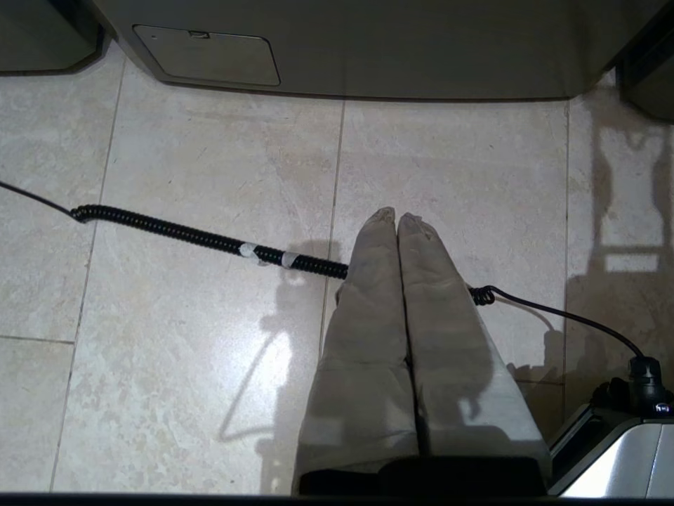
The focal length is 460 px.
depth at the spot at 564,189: 25.9 in
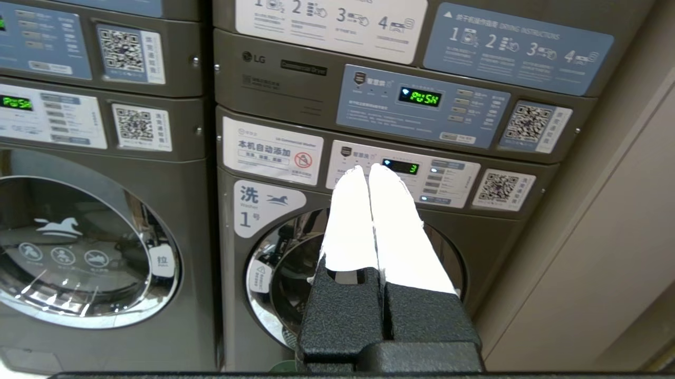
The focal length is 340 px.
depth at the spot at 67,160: 27.0 in
